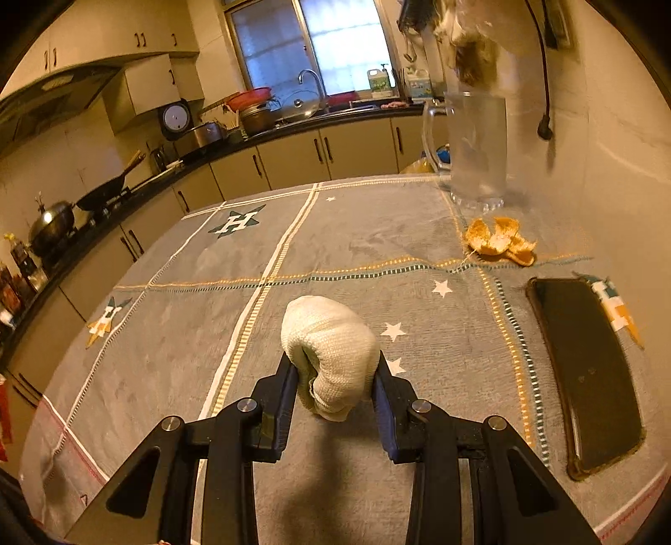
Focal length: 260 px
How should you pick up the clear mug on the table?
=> Grip its handle firmly and keep it upright.
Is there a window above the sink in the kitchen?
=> Yes, there is.
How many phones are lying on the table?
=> Just one.
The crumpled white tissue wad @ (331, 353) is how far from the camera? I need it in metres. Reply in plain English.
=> About 0.090 m from the camera.
